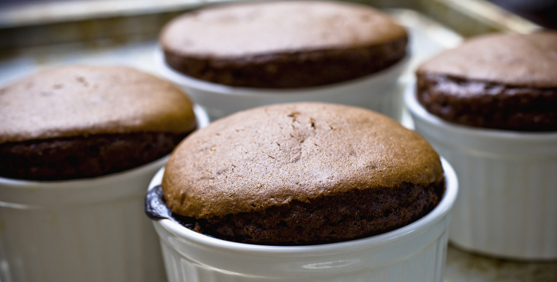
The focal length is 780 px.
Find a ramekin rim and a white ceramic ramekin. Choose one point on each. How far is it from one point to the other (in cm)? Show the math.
Ramekin rim: pixel (327, 248), depth ~ 20.6 cm
White ceramic ramekin: pixel (248, 98), depth ~ 30.7 cm
Difference across the image ~ 5.1 cm
Depth difference = 30.7 - 20.6 = 10.1 cm
Distance = sqrt(difference across the image**2 + depth difference**2) = sqrt(5.1**2 + 10.1**2) = 11.3 cm
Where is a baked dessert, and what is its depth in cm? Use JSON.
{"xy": [301, 176], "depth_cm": 21.6}
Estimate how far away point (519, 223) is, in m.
0.283
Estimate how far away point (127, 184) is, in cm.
25.7
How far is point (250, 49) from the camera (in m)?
0.308
